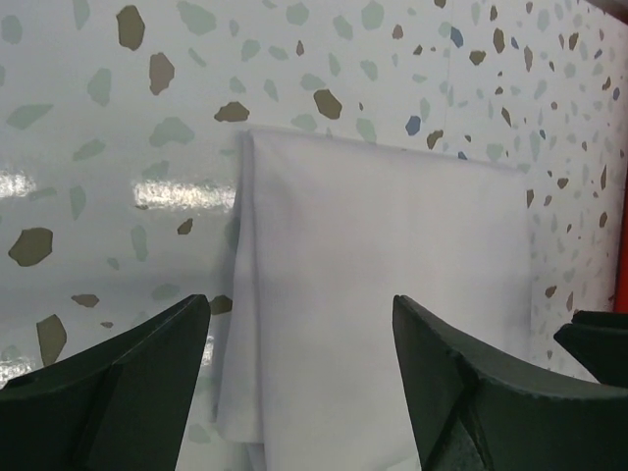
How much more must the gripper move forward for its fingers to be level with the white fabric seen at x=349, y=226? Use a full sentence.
Depth-wise, along the approach, the white fabric seen at x=349, y=226 lies in front of the fingers by 0.076 m.
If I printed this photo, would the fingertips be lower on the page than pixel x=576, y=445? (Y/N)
N.
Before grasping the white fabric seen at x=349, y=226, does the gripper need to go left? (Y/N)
N
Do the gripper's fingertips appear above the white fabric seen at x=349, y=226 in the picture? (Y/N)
N.
